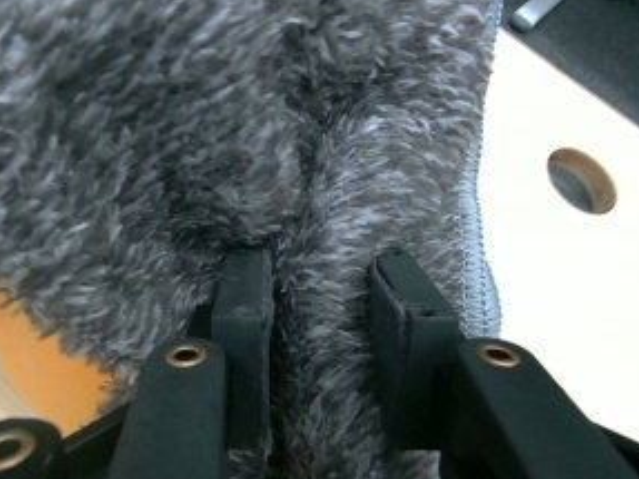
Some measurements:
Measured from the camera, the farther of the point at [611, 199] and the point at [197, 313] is the point at [611, 199].
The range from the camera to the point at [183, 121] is 3.0 inches.
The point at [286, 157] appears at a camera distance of 3.5 inches.
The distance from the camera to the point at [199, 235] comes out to 3.5 inches.
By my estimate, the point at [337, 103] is 3.7 inches from the camera.
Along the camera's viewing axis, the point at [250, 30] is 3.0 inches out.
